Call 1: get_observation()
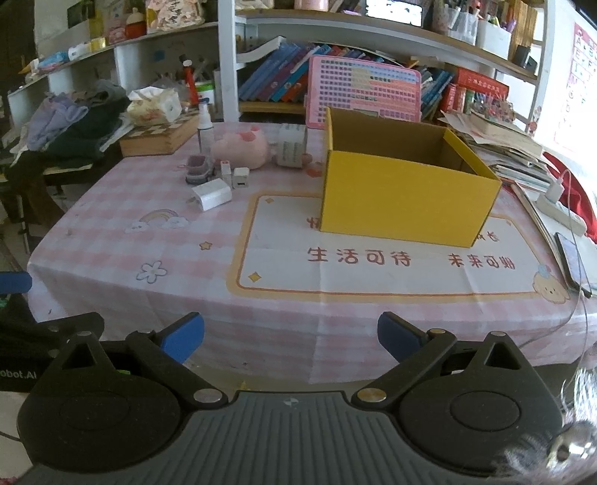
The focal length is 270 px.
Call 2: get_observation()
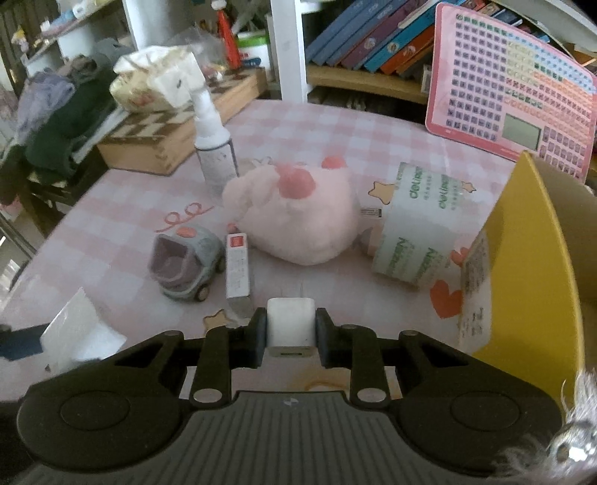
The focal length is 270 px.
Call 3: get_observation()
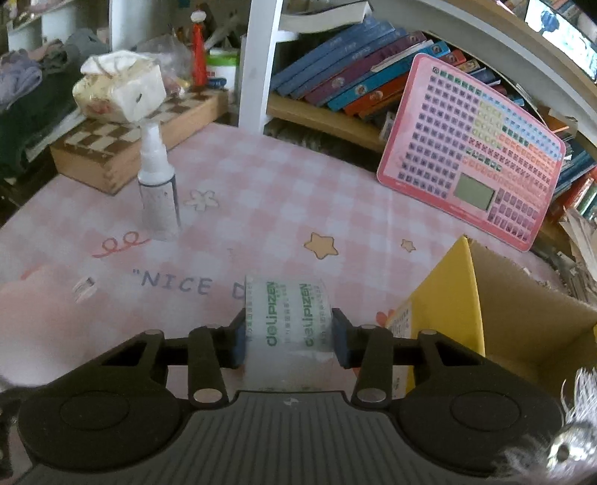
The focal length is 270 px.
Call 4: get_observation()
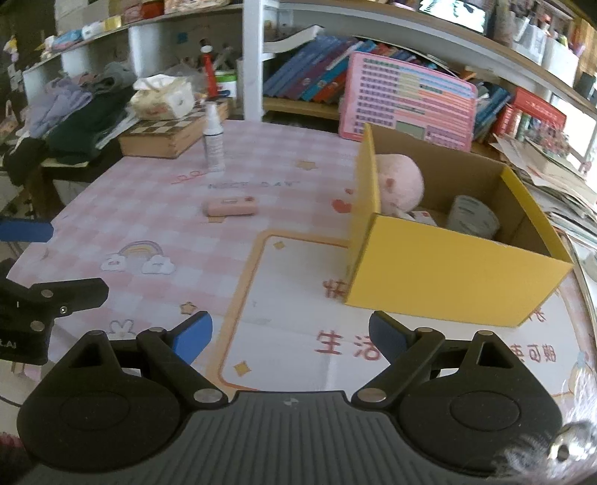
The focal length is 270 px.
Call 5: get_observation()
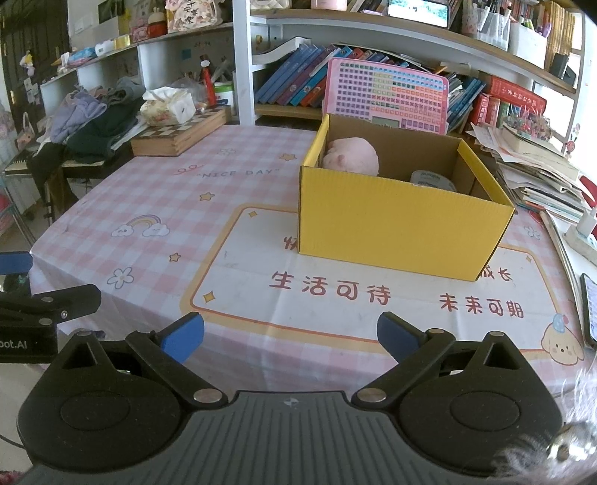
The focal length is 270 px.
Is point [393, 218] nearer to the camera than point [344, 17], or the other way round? Point [393, 218].
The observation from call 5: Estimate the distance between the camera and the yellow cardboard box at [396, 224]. 276 millimetres.
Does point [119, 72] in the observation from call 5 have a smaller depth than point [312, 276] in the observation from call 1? No.
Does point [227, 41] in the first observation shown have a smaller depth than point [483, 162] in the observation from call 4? No.
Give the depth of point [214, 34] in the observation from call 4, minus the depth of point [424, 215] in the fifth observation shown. 453 millimetres.
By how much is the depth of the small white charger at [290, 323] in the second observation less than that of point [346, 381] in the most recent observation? 113 millimetres.
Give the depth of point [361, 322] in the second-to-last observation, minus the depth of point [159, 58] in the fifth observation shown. -500 millimetres.
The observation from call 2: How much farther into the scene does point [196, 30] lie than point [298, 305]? 275 millimetres.
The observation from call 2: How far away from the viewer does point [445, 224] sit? 143 millimetres.
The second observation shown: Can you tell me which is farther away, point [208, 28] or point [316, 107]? Point [208, 28].
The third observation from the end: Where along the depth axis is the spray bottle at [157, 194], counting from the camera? 212 millimetres.
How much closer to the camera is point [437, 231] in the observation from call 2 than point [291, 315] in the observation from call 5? 133 millimetres.
